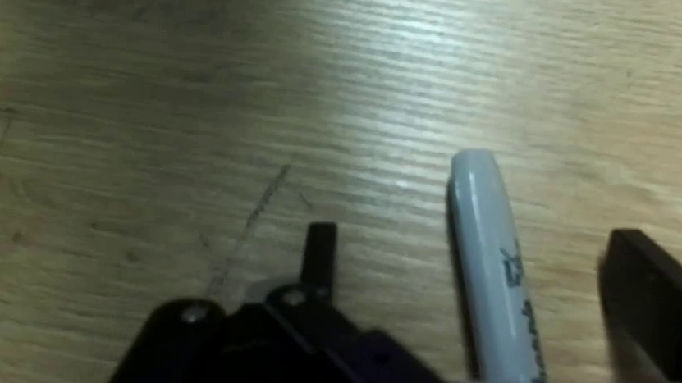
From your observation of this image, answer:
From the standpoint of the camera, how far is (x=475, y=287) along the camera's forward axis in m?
0.150

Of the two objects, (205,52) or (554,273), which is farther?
(205,52)

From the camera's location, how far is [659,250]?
0.145 m

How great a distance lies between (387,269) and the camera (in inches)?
6.67

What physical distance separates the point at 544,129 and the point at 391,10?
0.200ft

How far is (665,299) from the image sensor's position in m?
0.134

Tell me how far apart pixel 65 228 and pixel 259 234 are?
2.29 inches

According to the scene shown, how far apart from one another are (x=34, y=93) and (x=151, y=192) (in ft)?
0.171

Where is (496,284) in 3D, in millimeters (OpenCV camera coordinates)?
(38, 23, 147)

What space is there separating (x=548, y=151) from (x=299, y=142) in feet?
0.242

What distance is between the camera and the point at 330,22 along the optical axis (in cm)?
19.2

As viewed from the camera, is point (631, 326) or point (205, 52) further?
point (205, 52)

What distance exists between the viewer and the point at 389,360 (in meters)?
0.094

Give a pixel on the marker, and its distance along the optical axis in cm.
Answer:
(496,270), 14.9 cm

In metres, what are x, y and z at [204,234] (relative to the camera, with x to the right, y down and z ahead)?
(-0.040, 0.012, 0.176)

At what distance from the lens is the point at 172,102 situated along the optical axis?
0.188 m

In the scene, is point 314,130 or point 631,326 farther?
point 314,130

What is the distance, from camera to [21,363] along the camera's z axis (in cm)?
16.9
